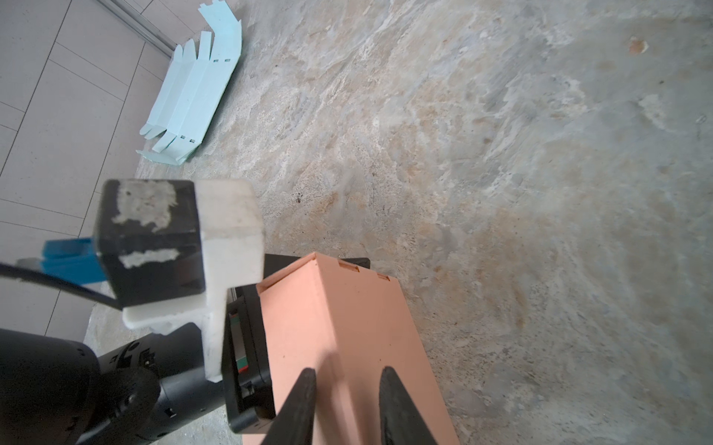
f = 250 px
- What's the camera depth reading for the spot at x=572, y=319? Reply in plain English.
- The camera sees the spot at x=572, y=319 at a depth of 13.8 cm.
- How far back from the lens is the spot at x=111, y=132? Reply in plain English.
- From the viewpoint of this photo, the spot at x=111, y=132 is 58.0 cm away.
- Give me the depth of the spot at x=230, y=266. Reply in plain English.
- The camera sees the spot at x=230, y=266 at a depth of 8.9 cm.
- Is it more than 60 cm from the camera to the spot at x=382, y=94?
- no
